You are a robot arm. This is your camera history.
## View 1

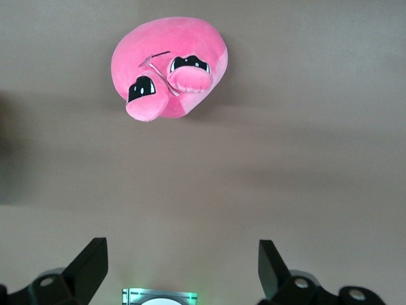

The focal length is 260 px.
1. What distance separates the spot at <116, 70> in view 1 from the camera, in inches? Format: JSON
{"answer_in": 15.3}
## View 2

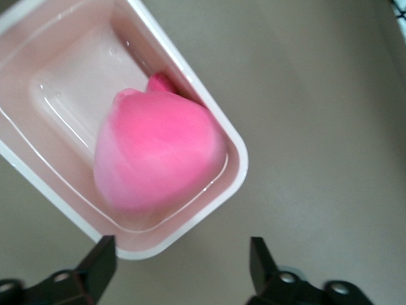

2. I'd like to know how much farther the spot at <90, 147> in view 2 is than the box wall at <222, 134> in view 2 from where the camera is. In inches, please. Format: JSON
{"answer_in": 3.9}
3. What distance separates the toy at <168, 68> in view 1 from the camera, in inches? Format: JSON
{"answer_in": 12.5}
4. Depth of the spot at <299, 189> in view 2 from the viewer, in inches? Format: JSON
{"answer_in": 21.6}
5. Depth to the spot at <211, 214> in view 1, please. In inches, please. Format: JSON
{"answer_in": 23.5}
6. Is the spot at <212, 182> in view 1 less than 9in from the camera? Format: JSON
{"answer": false}
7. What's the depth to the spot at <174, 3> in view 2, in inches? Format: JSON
{"answer_in": 16.8}
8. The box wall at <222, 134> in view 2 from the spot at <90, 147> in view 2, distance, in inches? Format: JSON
{"answer_in": 9.5}
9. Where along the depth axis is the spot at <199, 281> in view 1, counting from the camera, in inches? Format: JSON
{"answer_in": 26.2}
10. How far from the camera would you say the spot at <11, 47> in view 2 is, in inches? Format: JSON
{"answer_in": 12.7}
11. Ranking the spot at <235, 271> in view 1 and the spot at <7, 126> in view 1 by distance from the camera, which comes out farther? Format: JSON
{"answer": "spot at <235, 271> in view 1"}
